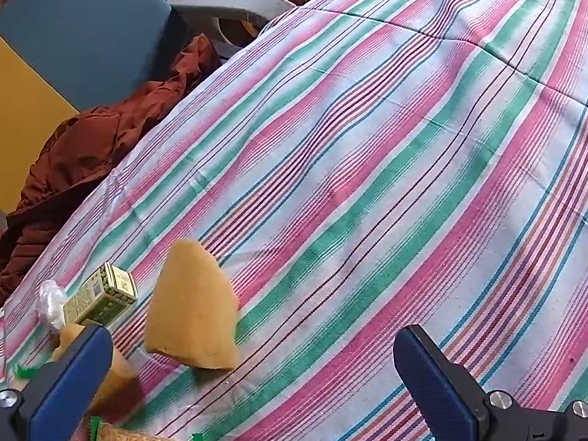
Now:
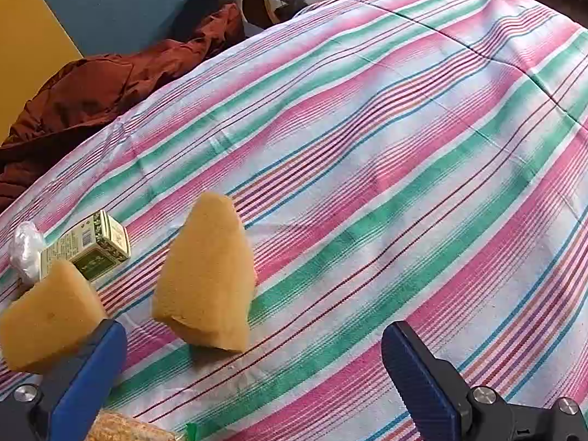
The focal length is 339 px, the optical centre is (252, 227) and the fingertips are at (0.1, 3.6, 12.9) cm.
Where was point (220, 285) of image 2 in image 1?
[195, 317]
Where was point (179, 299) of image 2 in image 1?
[162, 333]
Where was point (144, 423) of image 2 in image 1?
[161, 438]
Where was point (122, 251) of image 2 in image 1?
[129, 295]
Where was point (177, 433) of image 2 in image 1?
out of view
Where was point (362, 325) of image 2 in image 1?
[331, 333]
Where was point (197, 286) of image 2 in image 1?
[175, 321]
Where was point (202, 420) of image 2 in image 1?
[208, 431]
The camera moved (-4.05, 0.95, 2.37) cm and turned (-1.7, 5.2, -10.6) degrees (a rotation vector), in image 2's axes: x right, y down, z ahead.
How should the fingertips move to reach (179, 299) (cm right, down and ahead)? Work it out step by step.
Same point in image 1: (162, 333)
Lens distortion: too large to triangulate
Estimated depth: about 14.1 cm
Right of the camera = (x - centre x) * depth / focal length = (179 - 252) * 14.1 / 339 = -3.0 cm
Down from the camera = (y - centre y) * depth / focal length = (299 - 227) * 14.1 / 339 = 3.0 cm
From the fingertips = (right, down, depth) - fingertips = (-3.0, 3.0, 14.1) - (0.1, 3.6, 12.9) = (-3.1, -0.6, 1.2) cm
Between the fingers? maybe
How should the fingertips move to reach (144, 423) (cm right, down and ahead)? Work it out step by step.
Same point in image 1: (161, 438)
Lens distortion: too large to triangulate
Estimated depth: about 15.6 cm
Right of the camera: about -5.9 cm
Down from the camera: about 10.7 cm
From the fingertips = (right, down, depth) - fingertips = (-5.9, 10.7, 15.6) - (0.1, 3.6, 12.9) = (-6.0, 7.1, 2.7) cm
Between the fingers? no
